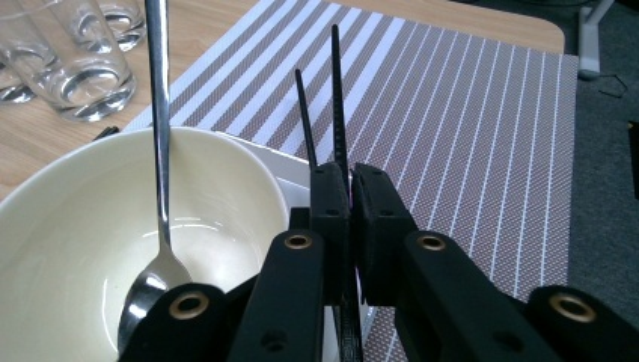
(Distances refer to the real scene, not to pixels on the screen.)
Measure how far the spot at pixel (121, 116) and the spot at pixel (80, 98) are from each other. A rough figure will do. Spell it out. twenty-eight millimetres
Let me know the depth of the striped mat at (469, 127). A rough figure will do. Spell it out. two hundred thirty-nine millimetres
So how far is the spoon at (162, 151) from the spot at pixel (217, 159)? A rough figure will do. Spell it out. twenty-four millimetres
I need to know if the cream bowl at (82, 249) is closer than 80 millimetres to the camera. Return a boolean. false
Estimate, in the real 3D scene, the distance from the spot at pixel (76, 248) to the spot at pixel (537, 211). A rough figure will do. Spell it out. two hundred fifty-two millimetres
